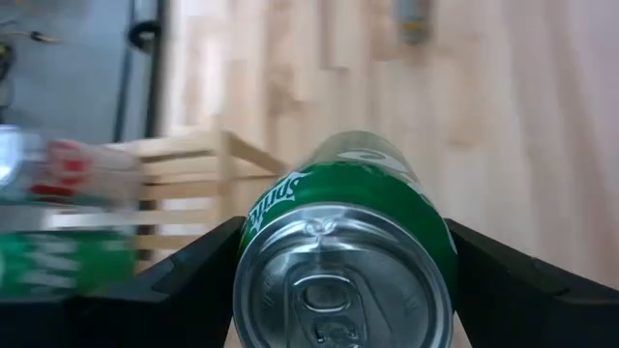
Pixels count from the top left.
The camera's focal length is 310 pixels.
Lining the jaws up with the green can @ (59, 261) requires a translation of 0.218 m left and 0.097 m down.
